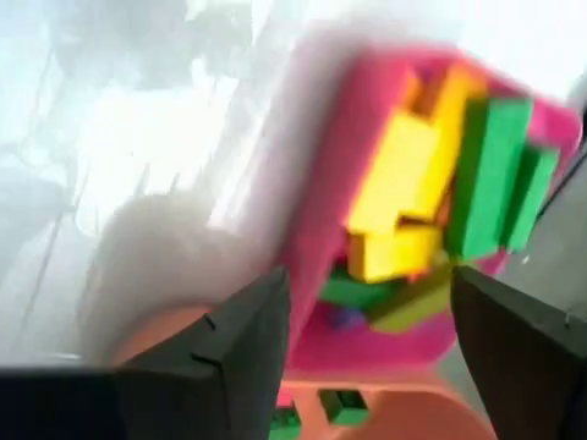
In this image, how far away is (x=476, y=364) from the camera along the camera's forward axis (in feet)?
0.285

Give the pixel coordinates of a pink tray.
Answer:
(354, 160)

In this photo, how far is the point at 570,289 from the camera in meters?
1.938

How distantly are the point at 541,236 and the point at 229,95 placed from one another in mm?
1815

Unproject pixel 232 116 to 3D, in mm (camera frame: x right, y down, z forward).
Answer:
(-32, -55, 214)

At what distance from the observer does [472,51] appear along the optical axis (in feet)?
0.777

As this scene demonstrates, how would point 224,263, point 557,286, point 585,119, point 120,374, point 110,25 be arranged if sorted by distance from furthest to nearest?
point 557,286, point 585,119, point 224,263, point 110,25, point 120,374

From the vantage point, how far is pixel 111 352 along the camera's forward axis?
26.5cm

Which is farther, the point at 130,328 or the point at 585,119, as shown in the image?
the point at 585,119

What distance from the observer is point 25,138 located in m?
0.192

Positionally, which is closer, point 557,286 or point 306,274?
point 306,274

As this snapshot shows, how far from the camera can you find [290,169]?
23.9 centimetres

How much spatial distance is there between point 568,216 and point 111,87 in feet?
6.300

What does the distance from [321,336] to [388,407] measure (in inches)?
6.59

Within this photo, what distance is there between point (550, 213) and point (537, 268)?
0.311 meters

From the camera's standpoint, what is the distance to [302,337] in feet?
0.809

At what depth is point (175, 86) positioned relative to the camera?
0.652 ft

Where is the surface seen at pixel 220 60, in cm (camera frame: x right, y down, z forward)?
(-3.5, -7.9, 19.9)
